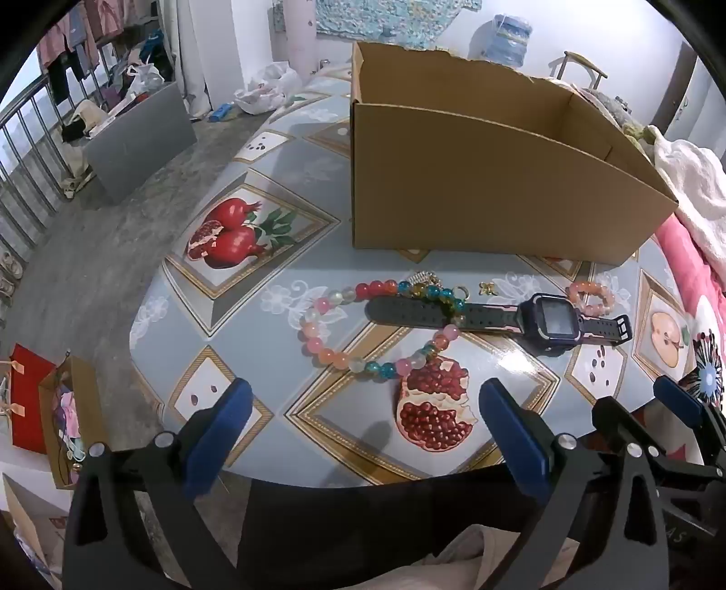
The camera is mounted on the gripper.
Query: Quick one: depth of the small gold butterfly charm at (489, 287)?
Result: Approximately 18.0 cm.
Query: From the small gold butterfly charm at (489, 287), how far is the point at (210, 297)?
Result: That's roughly 19.4 cm.
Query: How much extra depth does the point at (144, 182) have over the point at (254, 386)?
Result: 76.5 cm more distance.
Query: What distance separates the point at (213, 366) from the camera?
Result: I'd say 15.5 cm.
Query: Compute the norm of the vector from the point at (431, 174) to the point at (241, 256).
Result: My estimate is 14.1 cm.
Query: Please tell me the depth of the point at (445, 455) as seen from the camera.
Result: 14.0 cm, roughly.
